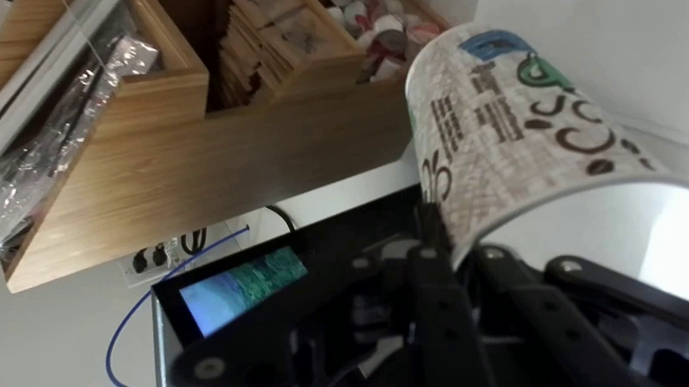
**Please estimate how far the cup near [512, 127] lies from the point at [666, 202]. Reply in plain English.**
The estimated distance from the point at [666, 202] to the cup near [512, 127] is 5.9 cm.

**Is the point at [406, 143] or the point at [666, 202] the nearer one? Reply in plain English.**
Of the point at [406, 143] and the point at [666, 202], the lower depth value goes to the point at [666, 202].

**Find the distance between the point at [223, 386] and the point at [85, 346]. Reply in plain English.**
The straight-line distance between the point at [223, 386] and the point at [85, 346] is 92.6 cm.

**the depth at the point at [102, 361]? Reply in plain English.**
From where the picture was taken, the point at [102, 361] is about 85.1 cm away.

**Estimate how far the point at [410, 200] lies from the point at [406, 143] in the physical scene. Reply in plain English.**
Straight-line distance, the point at [406, 143] to the point at [410, 200]: 10.6 cm.

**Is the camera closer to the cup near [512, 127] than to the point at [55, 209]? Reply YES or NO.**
YES

